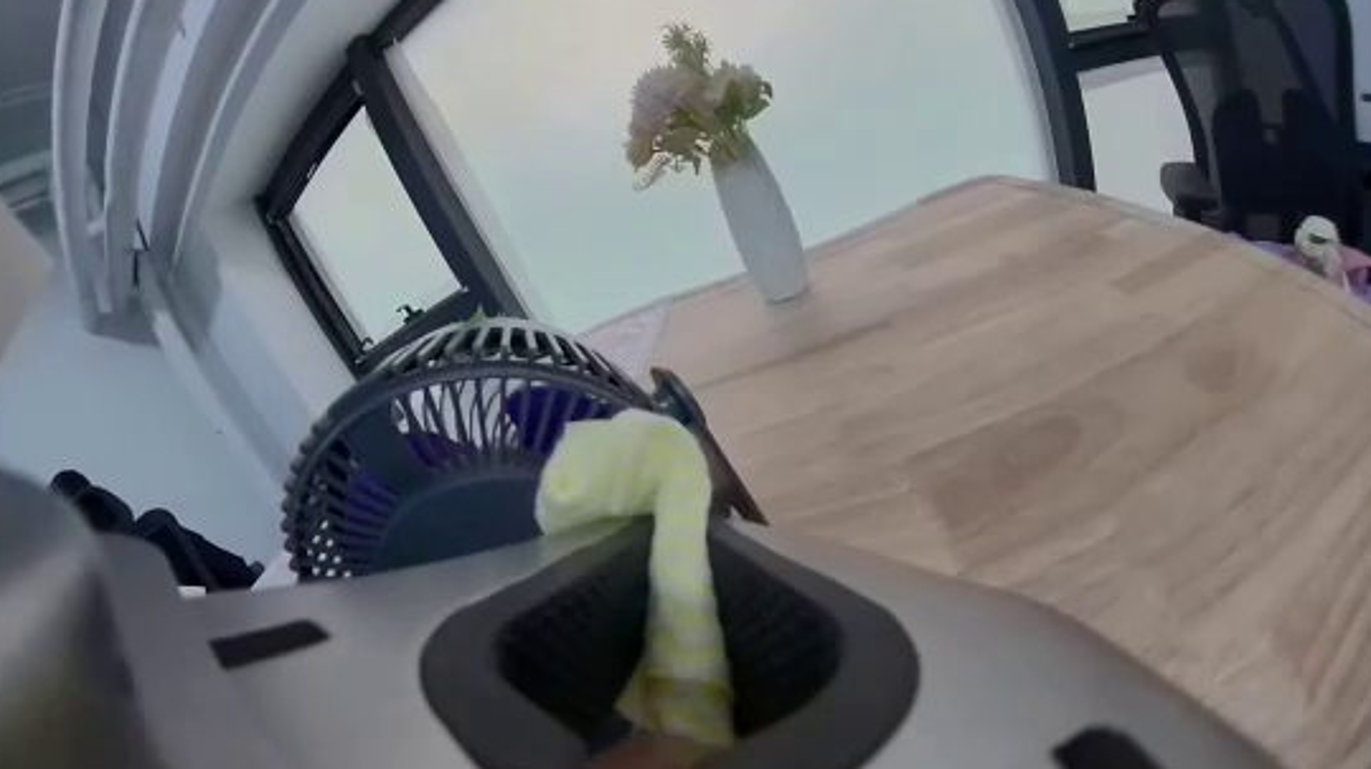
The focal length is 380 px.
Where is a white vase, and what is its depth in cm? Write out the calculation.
Pixel: (762, 229)
Edges: (732, 239), (790, 213)
Size in the image = sqrt((790 - 732)**2 + (239 - 213)**2) = 64 px
Physical size ~ 7.3 cm
Distance = focal length * physical size / size in the image = 380 * 7.3 / 64 = 43.3 cm
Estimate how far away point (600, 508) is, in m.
0.10
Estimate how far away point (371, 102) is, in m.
0.86
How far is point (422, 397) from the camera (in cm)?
9.2
